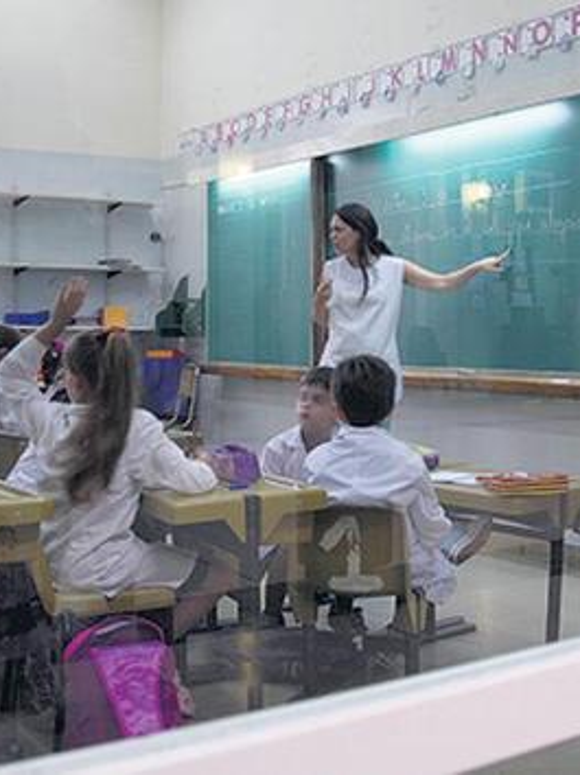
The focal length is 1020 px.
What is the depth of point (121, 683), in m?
1.829
